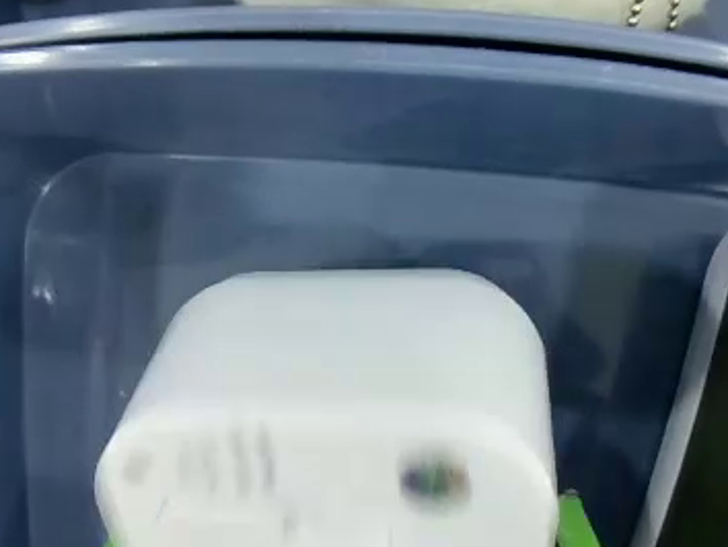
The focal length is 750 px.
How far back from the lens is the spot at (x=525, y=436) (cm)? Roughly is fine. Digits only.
9
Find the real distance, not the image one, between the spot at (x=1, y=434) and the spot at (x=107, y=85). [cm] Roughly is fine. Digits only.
12
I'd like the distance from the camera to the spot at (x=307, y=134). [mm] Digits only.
159
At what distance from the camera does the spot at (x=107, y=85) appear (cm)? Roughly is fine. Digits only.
12
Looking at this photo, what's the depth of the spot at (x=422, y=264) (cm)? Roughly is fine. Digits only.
19
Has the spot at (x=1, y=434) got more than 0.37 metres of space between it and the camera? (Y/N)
N
